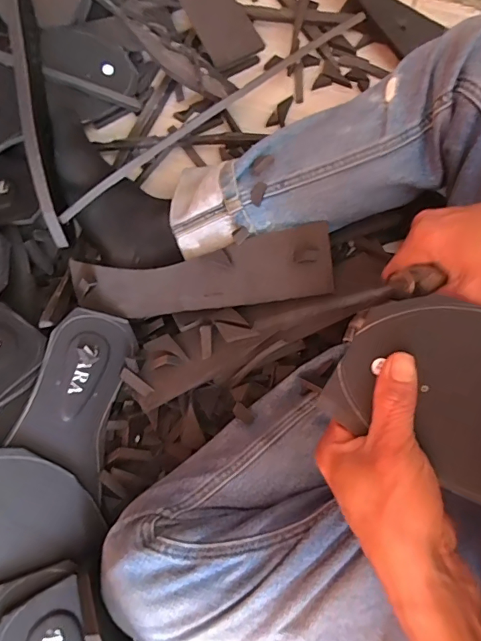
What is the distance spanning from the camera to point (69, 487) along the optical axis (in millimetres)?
391

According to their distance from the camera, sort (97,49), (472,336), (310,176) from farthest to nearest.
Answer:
(97,49) → (310,176) → (472,336)

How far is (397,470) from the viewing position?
234 millimetres

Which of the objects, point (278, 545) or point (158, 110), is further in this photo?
point (158, 110)

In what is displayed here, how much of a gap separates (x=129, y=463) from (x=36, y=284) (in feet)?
0.681

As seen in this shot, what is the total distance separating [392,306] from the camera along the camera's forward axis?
26.8cm

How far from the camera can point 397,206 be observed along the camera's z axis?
0.438m

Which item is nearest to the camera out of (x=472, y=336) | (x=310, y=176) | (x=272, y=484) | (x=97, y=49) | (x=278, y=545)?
(x=472, y=336)

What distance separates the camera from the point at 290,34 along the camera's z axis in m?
0.542

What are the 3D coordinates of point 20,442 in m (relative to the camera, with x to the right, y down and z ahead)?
(-0.188, 0.104, 0.384)

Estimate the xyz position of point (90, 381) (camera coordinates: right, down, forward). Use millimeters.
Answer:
(-140, 57, 415)

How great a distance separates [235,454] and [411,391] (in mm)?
182

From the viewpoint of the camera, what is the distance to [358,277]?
1.457 feet

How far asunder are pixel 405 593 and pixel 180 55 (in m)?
0.547

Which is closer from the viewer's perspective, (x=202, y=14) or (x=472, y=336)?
(x=472, y=336)

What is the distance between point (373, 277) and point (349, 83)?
26.0 centimetres

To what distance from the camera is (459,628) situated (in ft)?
0.725

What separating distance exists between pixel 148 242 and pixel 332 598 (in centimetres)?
34.4

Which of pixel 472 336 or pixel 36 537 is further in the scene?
pixel 36 537

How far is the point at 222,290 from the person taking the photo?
433mm

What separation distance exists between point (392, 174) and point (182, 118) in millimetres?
269

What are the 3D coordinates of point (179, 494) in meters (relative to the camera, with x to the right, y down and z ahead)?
(-0.051, 0.145, 0.372)

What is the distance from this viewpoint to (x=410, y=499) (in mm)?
229
